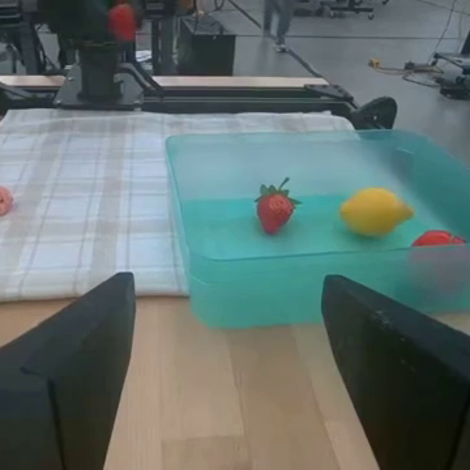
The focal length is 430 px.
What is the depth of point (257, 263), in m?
0.25
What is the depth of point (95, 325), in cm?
7.7
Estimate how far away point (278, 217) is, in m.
0.38
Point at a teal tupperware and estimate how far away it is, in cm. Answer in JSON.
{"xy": [257, 272], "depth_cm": 26.0}
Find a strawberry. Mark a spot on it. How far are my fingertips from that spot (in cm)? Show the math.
Where the fingertips would meet: at (225, 304), depth ~ 10.9 cm
Strawberry: at (274, 204), depth ~ 37.6 cm
Forward = object depth - fingertip depth = 37.6 - 10.9 = 26.7 cm
Right of the fingertips ~ 6.9 cm
Down from the fingertips ~ -4.4 cm
Distance = sqrt(forward**2 + right**2 + down**2) = sqrt(26.7**2 + 6.9**2 + (-4.4)**2) = 27.9 cm
